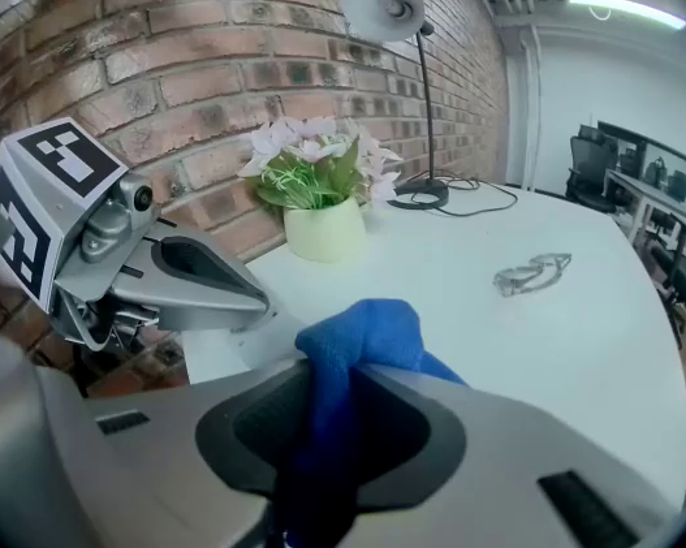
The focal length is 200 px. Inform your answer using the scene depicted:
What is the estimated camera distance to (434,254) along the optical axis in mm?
257

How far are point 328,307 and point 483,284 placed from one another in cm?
17.8

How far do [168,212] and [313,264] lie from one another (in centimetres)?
22.0

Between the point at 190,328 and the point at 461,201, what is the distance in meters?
0.52

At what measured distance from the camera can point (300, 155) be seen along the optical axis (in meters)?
0.21

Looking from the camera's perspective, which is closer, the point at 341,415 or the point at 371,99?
the point at 341,415

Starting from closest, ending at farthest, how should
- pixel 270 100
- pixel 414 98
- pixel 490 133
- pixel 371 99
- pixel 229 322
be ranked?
pixel 229 322, pixel 270 100, pixel 371 99, pixel 414 98, pixel 490 133

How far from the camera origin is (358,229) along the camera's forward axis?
27.7cm

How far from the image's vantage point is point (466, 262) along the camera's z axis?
23.3 cm

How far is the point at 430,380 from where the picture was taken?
8.0 cm

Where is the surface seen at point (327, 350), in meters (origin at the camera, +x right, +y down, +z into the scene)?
(-0.008, 0.040, 0.098)

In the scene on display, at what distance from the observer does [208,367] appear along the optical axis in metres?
0.16

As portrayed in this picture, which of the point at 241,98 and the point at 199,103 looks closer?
the point at 199,103

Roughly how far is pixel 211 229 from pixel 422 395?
0.32 meters

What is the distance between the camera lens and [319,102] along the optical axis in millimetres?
282

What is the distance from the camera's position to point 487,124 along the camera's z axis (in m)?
1.08

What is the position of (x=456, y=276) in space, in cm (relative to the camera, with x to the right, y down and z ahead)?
(13.5, 0.4, 21.6)

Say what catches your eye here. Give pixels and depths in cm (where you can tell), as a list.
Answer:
- desk lamp [388,5]
- blue cloth [365,332]: 11.0 cm
- brick wall [182,34]
